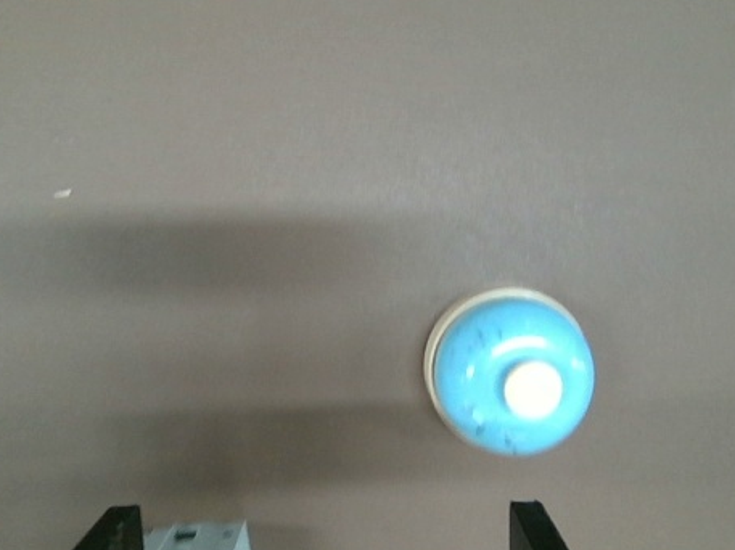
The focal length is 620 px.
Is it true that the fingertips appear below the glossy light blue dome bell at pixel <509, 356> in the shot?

Yes.

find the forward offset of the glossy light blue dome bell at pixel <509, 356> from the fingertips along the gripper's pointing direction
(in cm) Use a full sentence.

The fingertips would draw even with the glossy light blue dome bell at pixel <509, 356> after a forward move of 5.7 centimeters.

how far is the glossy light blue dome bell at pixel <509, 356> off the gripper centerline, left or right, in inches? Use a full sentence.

To line the gripper up with the glossy light blue dome bell at pixel <509, 356>, it needs to move 2.4 inches to the right.

